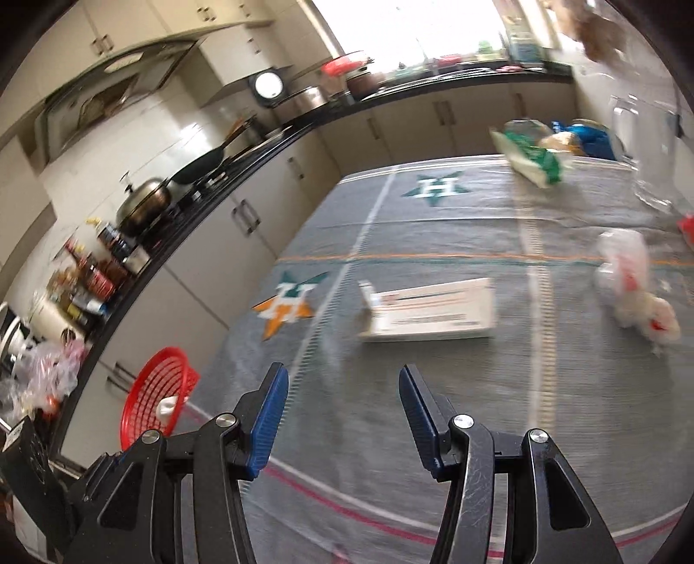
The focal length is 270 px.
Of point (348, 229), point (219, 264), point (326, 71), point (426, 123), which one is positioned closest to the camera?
point (348, 229)

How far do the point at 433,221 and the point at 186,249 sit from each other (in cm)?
82.7

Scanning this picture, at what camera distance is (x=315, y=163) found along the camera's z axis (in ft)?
4.394

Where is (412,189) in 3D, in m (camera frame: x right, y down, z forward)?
(0.109, -0.170, 0.379)

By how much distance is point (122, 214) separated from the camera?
0.775 meters

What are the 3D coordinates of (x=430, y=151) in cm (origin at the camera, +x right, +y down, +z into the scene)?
(46.1, -77.5, 118.0)

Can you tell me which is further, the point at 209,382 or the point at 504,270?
the point at 209,382

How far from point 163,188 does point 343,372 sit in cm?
112.1

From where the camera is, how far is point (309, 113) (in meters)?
1.256

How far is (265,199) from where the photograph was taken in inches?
42.72

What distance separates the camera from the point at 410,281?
0.258 meters

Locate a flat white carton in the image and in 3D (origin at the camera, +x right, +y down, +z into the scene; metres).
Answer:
(433, 310), at (0.075, 0.009, 0.207)

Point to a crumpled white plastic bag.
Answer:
[633, 286]

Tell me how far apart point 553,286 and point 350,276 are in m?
0.215

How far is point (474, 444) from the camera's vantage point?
0.063 m

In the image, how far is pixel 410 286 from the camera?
0.832 ft

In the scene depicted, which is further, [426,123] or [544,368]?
[426,123]

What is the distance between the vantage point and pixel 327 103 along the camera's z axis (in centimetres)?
127.1

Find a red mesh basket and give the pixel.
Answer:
[142, 408]

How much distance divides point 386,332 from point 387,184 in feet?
1.014
